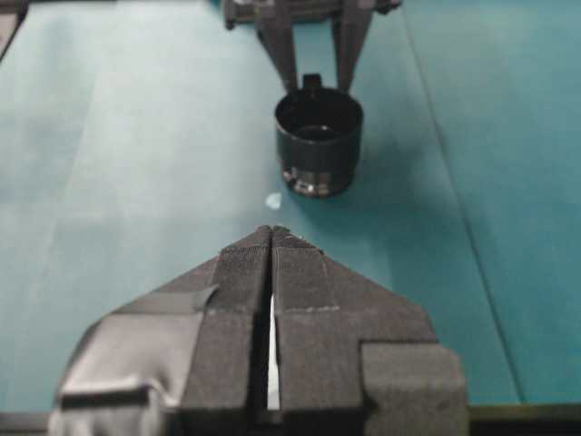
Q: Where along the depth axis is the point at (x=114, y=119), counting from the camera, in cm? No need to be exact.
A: 58 cm
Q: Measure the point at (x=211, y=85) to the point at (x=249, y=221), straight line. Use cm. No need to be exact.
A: 19 cm
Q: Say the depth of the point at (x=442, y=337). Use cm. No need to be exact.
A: 41 cm
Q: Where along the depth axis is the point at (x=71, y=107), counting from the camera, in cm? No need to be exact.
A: 60 cm
